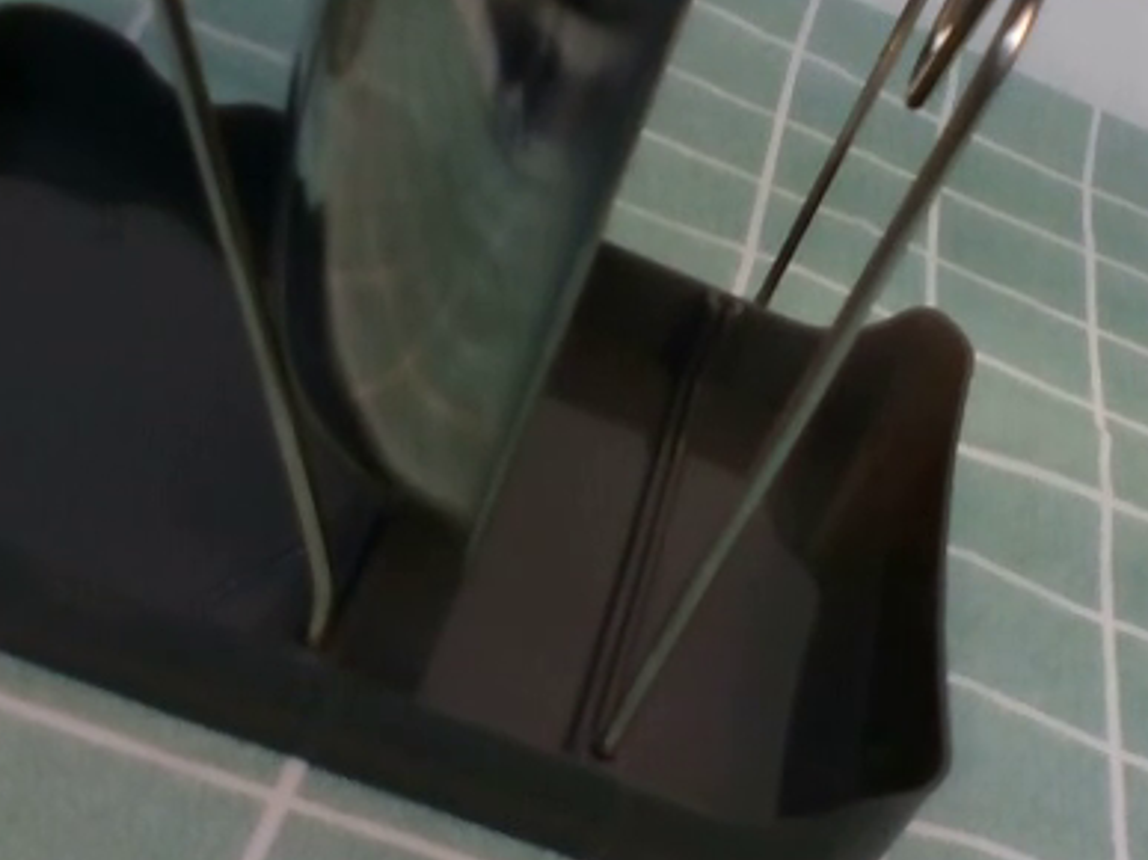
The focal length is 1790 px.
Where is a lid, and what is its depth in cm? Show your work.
Pixel: (496, 99)
Endpoints: (307, 26), (631, 152)
Span in the image = sqrt((631 - 307)^2 + (152 - 26)^2) = 348 px
Real span ≈ 3.8 cm
Depth = focal length * real span / span in the image = 1790 * 3.8 / 348 = 19.5 cm
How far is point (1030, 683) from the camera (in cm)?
37.2
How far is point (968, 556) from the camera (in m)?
0.393
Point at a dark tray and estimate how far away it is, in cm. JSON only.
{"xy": [778, 751], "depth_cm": 32.9}
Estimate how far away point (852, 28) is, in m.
0.557
